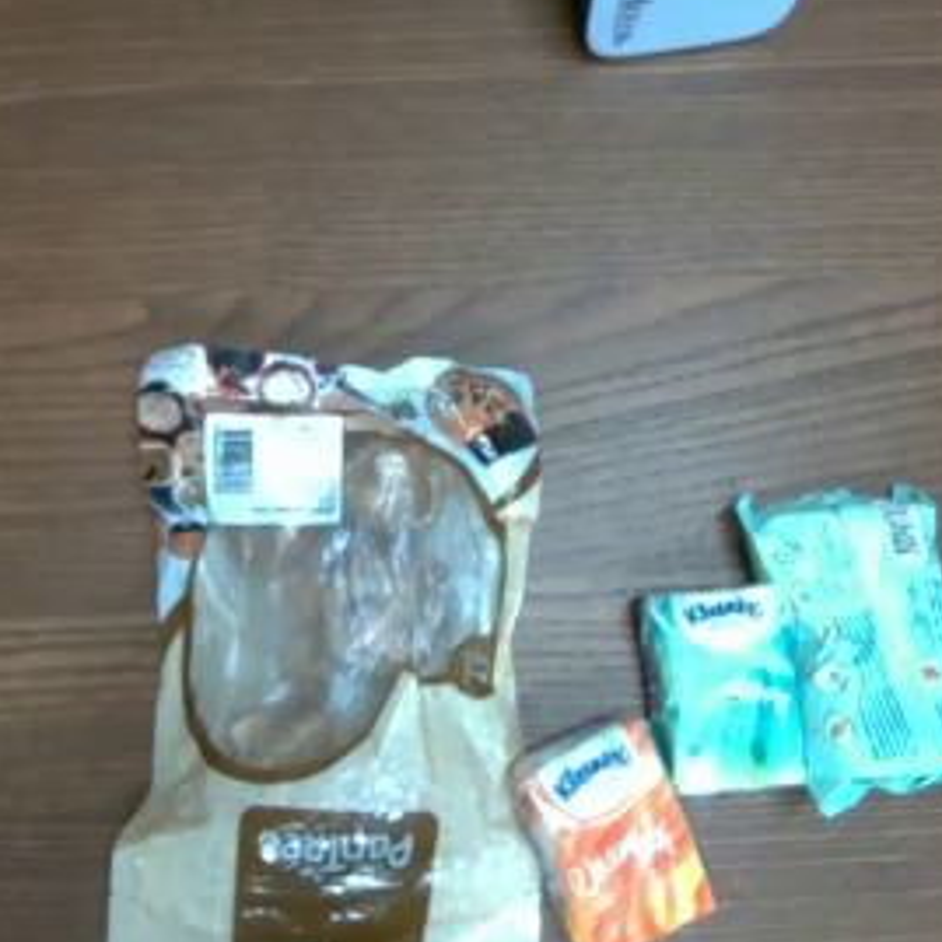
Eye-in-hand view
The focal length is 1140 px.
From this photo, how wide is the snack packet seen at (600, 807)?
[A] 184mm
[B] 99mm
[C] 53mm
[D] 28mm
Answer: C
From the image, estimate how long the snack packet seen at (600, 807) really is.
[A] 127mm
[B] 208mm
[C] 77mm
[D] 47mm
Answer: C
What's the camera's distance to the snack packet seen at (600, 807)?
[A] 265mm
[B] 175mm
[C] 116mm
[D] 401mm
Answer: D
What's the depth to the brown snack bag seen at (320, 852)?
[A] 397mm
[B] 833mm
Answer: A
